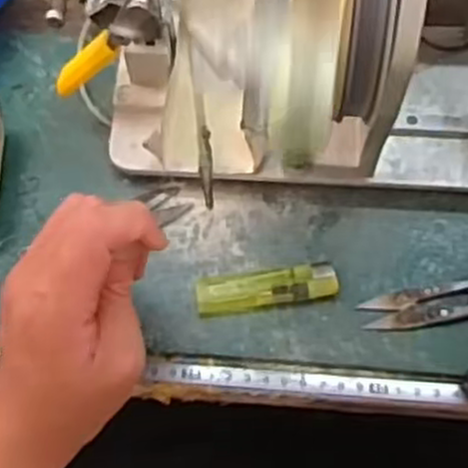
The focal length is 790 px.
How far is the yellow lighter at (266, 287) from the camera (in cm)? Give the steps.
Edge pixels: (195, 299), (338, 280)
Physical size ≈ 8.0 cm
Size in the image = √((338 − 195)² + (299 − 280)²) = 144 px
Distance = focal length × physical size ÷ size in the image = 790 × 8.0 ÷ 144 = 43.9 cm
